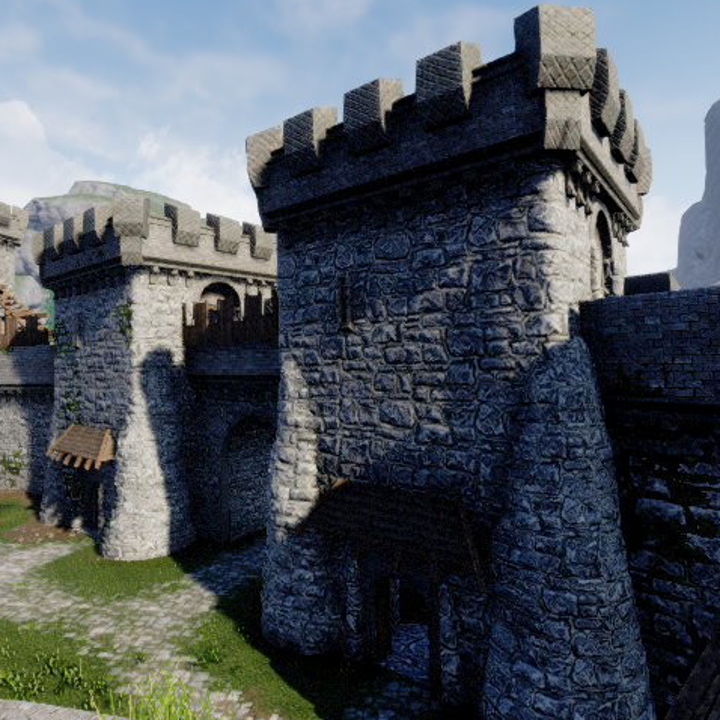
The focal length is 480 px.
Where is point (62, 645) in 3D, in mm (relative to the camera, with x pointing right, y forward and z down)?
(-9795, 16636, 9337)

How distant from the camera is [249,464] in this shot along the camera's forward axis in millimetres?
25988

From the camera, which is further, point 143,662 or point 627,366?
point 143,662

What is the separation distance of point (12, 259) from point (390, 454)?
4610 centimetres

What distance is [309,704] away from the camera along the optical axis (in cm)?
1345

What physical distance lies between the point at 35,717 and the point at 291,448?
10.5 metres

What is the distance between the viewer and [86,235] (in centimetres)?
2443

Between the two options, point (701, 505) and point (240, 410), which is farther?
point (240, 410)

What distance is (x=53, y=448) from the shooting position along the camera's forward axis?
89.9ft

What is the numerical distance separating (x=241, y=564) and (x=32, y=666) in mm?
8343

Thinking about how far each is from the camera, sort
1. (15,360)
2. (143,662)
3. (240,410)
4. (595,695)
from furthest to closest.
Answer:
(15,360) > (240,410) > (143,662) > (595,695)

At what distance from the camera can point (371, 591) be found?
1499 cm

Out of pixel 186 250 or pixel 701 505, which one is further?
pixel 186 250

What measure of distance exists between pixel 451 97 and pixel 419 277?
186 inches

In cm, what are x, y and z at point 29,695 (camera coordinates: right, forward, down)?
(-929, 1429, 936)

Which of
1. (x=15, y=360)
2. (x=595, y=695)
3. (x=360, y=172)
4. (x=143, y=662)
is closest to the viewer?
(x=595, y=695)

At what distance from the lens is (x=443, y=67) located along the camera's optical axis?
38.9ft

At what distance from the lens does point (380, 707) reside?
43.4ft

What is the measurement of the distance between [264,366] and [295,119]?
10814 mm

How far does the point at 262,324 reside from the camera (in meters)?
21.6

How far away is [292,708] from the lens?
43.7 feet

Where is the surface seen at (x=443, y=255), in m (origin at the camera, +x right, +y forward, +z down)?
(2.32, 13.17, -2.94)

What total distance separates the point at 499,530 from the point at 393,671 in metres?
5.95
